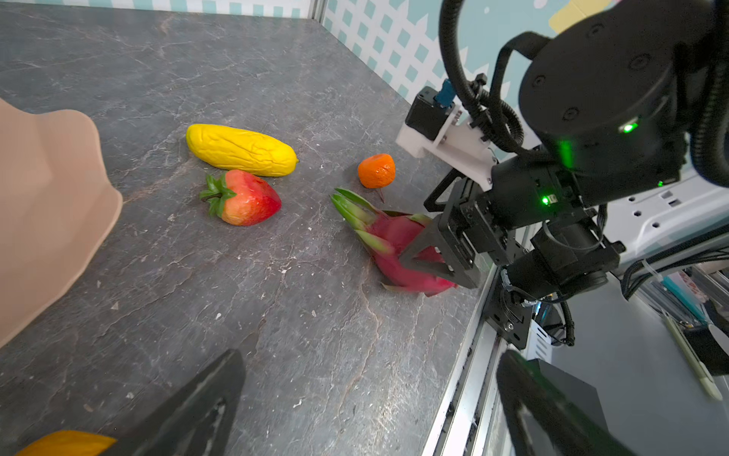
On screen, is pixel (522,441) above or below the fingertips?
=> Below
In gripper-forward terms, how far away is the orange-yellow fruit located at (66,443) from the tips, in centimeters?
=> 2.0 centimeters
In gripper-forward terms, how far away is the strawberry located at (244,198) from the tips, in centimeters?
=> 18.2 centimeters
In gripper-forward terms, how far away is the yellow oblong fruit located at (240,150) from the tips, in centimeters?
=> 24.7 centimeters
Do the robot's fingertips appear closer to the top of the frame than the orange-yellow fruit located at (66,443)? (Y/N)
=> Y
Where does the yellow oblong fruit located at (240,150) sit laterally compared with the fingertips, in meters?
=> 0.148 meters left
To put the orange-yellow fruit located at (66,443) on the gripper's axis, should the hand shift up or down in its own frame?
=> Down
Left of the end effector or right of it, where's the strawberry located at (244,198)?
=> Left
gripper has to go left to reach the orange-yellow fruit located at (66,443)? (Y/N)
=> Y
